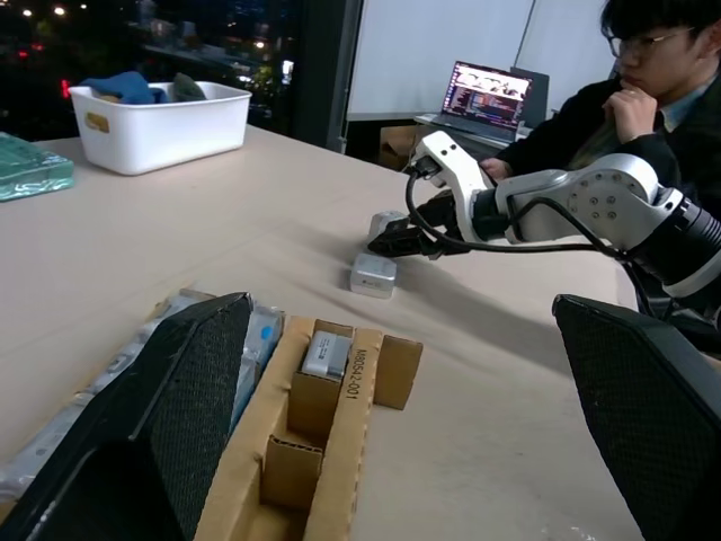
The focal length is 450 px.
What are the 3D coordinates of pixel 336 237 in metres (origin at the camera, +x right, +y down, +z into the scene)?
(-0.027, -0.041, 0.500)

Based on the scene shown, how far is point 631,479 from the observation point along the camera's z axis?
0.243 ft

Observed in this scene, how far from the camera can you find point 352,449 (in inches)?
7.69

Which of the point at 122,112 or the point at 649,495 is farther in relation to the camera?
the point at 122,112

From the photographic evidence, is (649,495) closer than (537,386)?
Yes

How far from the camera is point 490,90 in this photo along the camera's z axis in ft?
4.99

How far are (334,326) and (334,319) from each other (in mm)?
92

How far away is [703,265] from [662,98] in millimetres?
741

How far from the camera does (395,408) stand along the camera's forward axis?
0.28 metres

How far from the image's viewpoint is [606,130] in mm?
922

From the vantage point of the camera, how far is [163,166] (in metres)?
0.60

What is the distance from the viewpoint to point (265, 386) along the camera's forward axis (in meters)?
0.23

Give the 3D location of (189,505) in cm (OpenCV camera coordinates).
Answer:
(-2.7, 3.6, 6.9)

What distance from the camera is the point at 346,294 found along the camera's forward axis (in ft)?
1.31

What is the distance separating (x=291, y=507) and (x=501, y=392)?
0.568ft

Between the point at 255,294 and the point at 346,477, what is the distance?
0.724 feet

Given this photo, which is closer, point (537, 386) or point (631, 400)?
point (631, 400)
